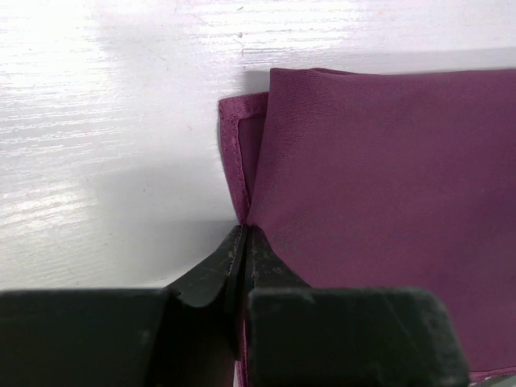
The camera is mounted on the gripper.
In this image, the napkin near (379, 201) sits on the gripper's right.
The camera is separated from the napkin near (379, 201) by 17 centimeters.
